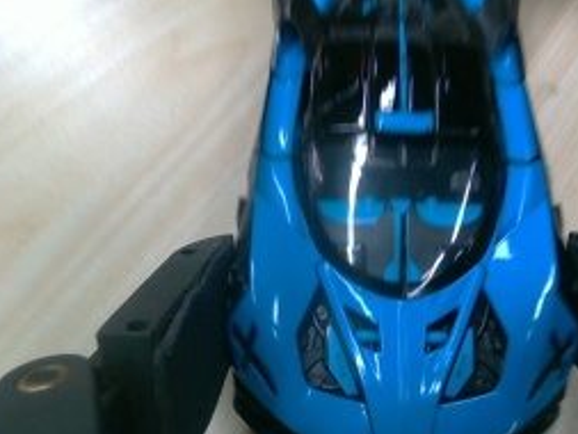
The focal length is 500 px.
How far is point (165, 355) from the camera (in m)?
0.059
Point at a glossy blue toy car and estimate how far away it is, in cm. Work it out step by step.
Position in the image: (403, 325)
Edges: (241, 224), (554, 224)
Size in the image = 554 - 241 = 313 px
Physical size ~ 6.2 cm
Distance from the camera = focal length * physical size / size in the image = 500 * 6.2 / 313 = 9.9 cm
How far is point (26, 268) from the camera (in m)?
0.120
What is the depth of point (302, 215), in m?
0.101
